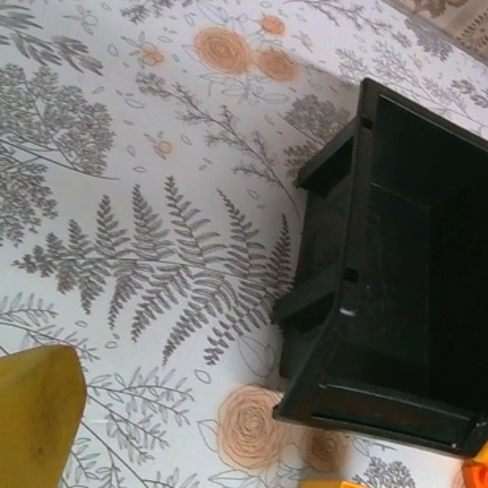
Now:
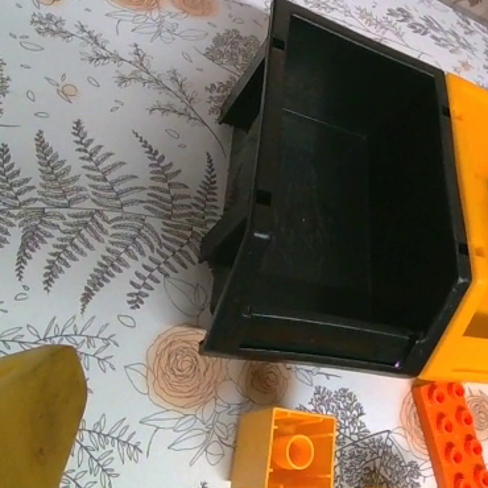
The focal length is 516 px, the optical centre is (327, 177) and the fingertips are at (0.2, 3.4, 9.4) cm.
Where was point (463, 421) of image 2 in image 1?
out of view
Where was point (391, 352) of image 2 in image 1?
[450, 432]
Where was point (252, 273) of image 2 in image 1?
[330, 345]
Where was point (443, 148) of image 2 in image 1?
out of view
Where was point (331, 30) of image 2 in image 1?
[415, 112]
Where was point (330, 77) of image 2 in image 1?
[405, 152]
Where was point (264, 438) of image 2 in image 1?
out of view
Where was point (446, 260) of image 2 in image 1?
out of view
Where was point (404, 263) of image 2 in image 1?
[465, 340]
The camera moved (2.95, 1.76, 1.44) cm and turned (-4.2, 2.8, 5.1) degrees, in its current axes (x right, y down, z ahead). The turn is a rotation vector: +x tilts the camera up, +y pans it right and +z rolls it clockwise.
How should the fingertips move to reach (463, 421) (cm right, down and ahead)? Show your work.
Same point in image 1: out of view, so can't triangulate
Depth ≈ 29.7 cm
Right of the camera ≈ 7.9 cm
Down from the camera ≈ 14.2 cm
Offset = (right, down, depth) - fingertips = (7.9, 14.2, 29.7) - (0.2, 3.4, 9.4) = (7.7, 10.8, 20.3) cm
Is that point where the fingertips would close? no
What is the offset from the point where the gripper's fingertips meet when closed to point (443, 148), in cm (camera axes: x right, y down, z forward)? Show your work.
Same point in image 1: out of view, so can't triangulate
Depth ≈ 29.4 cm
Right of the camera = (x - centre x) · depth / focal length = (443 - 327) · 29.4 / 516 = 6.6 cm
Down from the camera = (y - centre y) · depth / focal length = (148 - 177) · 29.4 / 516 = -1.7 cm
Offset = (right, down, depth) - fingertips = (6.6, -1.7, 29.4) - (0.2, 3.4, 9.4) = (6.4, -5.1, 20.0) cm
Is that point where the fingertips would close? no
